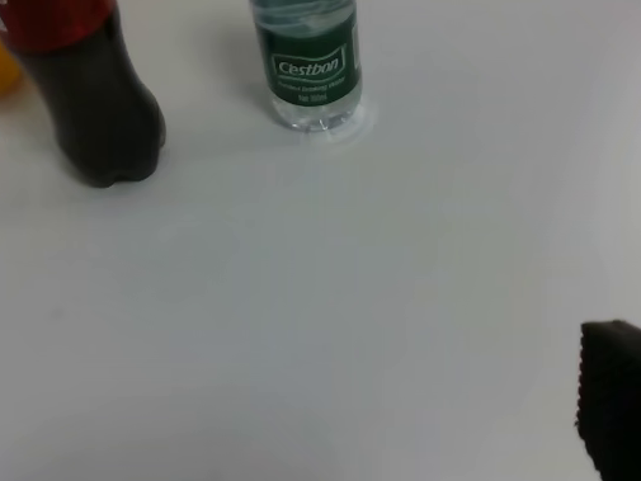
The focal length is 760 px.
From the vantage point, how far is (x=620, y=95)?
1.498 ft

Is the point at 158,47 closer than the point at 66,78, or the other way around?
the point at 66,78

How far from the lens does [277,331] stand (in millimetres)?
380

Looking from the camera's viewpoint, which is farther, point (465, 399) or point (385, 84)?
point (385, 84)

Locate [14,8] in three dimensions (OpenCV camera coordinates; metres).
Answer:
(-0.131, -0.100, 0.333)

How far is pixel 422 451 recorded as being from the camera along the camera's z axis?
33.8cm

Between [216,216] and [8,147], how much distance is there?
0.14m

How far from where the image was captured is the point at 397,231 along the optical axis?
0.41 metres

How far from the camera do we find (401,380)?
1.175 feet

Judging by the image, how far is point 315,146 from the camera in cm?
45.3

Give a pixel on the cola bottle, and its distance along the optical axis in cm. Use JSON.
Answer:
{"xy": [66, 48], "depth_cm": 35.6}

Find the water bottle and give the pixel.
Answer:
(303, 28)

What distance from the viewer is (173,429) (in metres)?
0.35

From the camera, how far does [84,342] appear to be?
1.267ft

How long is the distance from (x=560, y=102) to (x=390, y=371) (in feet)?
0.68

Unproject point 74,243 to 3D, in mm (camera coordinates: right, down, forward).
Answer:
(-135, 1, 424)

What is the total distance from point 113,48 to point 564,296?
0.25 metres

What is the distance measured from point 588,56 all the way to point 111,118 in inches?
11.52
